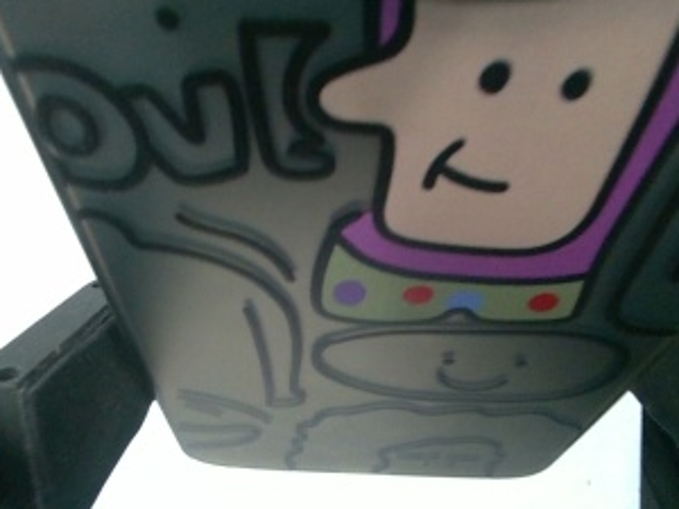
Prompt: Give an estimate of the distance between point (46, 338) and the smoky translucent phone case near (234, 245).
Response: 3.3 cm

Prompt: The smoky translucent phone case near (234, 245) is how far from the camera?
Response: 5.3 cm

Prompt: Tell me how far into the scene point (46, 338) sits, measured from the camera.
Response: 6.6 cm

